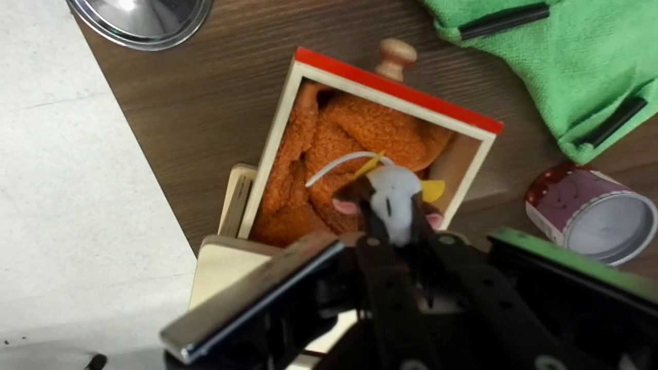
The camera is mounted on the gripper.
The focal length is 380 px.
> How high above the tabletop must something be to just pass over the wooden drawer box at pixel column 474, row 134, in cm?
10.5cm
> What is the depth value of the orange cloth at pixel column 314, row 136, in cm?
21.7cm
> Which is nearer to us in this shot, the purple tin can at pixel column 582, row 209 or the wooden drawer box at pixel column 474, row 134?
the wooden drawer box
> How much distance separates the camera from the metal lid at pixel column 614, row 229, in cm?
28.0cm
